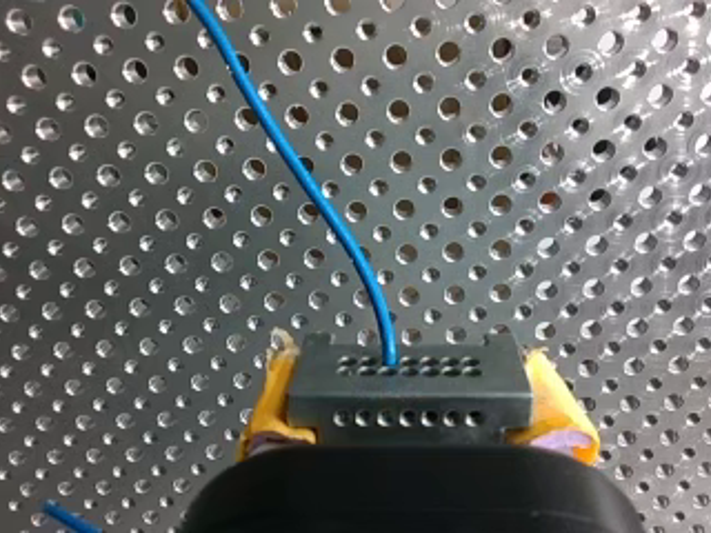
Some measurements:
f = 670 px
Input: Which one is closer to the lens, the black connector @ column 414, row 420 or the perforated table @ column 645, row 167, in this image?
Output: The black connector
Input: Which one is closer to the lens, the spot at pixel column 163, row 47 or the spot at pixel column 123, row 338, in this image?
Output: The spot at pixel column 163, row 47
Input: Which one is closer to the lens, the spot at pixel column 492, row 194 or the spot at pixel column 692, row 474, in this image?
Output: The spot at pixel column 492, row 194
